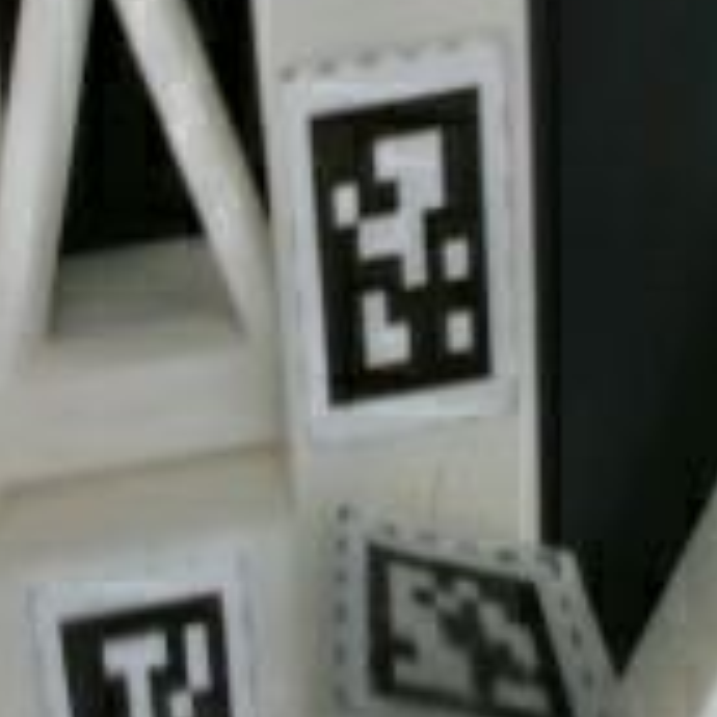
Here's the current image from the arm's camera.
[request] Can you tell how far the spot at column 80, row 314 is from the camera, in cm? Answer in a sentence.
[reply] The camera depth at the spot at column 80, row 314 is 12.0 centimetres.
[request] Not the pixel distance, the real one: how far is the spot at column 355, row 132 from the spot at column 490, row 231, in cm? Answer in a sentence.
[reply] The vector from the spot at column 355, row 132 to the spot at column 490, row 231 has a length of 1.7 centimetres.
[request] please estimate depth for the spot at column 59, row 584
Report lengths in cm. Answer in a sentence.
[reply] The range from the camera to the spot at column 59, row 584 is 10.2 centimetres.
[request] The spot at column 277, row 2 from the spot at column 80, row 314, distance, in cm? Answer in a sentence.
[reply] The real-world distance between the spot at column 277, row 2 and the spot at column 80, row 314 is approximately 4.6 centimetres.
[request] What distance separates the spot at column 490, row 231 from the camera, in cm? Answer in a sentence.
[reply] The spot at column 490, row 231 sits 9.5 centimetres from the camera.
